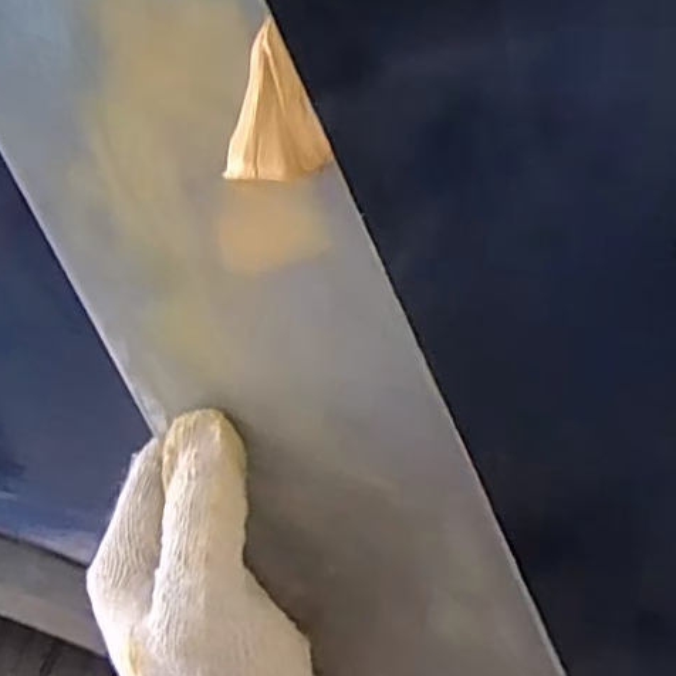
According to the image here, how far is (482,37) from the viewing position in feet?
0.892

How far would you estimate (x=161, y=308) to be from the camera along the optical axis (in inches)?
10.11

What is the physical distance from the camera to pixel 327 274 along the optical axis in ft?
0.776

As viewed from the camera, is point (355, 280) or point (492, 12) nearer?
point (355, 280)

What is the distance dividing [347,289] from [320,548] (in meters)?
0.093

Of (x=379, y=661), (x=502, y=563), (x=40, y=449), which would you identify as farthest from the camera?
(x=40, y=449)

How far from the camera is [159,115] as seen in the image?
0.228m

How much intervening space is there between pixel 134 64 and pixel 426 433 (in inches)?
5.20

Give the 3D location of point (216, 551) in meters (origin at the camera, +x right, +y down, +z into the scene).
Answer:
(-0.037, 0.063, 0.248)

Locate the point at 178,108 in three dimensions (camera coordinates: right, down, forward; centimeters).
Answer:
(-4.4, -6.3, 22.6)

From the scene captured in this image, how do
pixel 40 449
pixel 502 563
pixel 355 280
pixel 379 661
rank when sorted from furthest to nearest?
pixel 40 449 > pixel 379 661 > pixel 502 563 > pixel 355 280

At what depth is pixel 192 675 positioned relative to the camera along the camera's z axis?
0.234m

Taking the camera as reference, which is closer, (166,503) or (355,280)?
(355,280)

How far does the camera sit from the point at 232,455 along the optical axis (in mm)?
260

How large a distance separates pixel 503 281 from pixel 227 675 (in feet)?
0.493

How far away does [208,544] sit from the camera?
248 mm

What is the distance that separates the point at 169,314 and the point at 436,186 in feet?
0.319

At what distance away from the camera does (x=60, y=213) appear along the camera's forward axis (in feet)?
0.822

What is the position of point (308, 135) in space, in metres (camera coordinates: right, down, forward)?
(-0.008, -0.053, 0.217)

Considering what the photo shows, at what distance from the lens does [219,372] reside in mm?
259

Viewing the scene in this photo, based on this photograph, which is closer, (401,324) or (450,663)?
(401,324)

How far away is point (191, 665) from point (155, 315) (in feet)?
0.338
